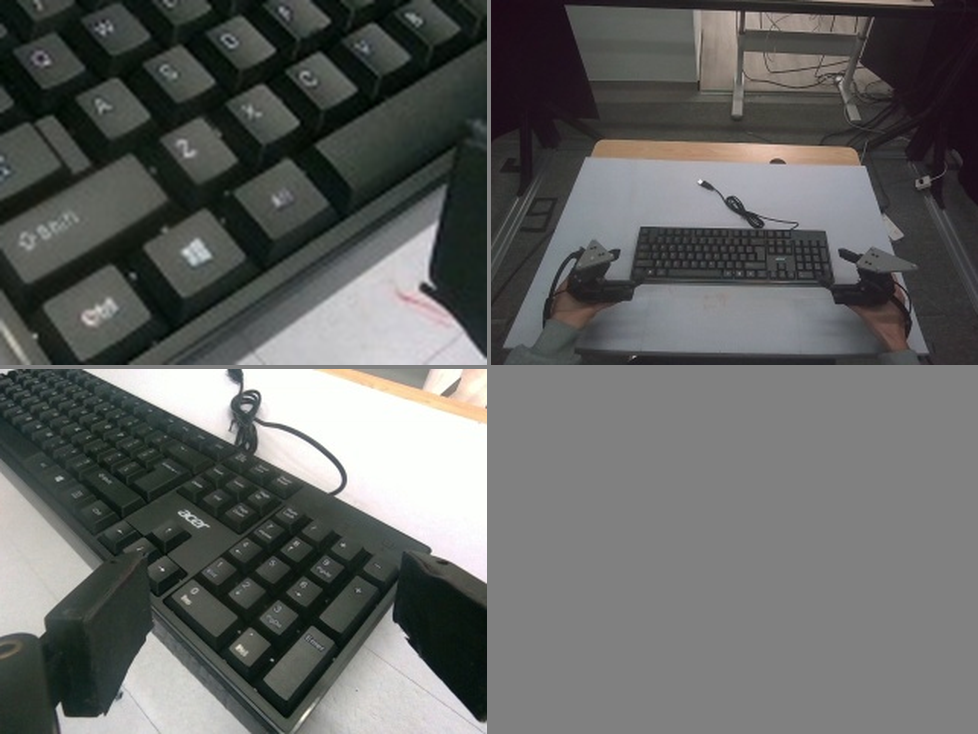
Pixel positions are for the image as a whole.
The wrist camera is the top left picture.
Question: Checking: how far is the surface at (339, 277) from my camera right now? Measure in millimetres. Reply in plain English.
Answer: The camera is separated from the surface at (339, 277) by 175 mm.

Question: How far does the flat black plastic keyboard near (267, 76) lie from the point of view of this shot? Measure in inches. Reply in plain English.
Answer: Relative to the camera, the flat black plastic keyboard near (267, 76) sits at a depth of 7.3 in.

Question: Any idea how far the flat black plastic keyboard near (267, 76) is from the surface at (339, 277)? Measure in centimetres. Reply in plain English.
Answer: The vector from the flat black plastic keyboard near (267, 76) to the surface at (339, 277) has a length of 5.1 cm.

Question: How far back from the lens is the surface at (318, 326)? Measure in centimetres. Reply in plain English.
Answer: Looking through the camera, the surface at (318, 326) is about 16.7 cm away.

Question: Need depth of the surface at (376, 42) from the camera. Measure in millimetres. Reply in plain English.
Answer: The surface at (376, 42) appears at a camera distance of 193 mm.

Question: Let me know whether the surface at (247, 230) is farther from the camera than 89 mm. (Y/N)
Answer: Y

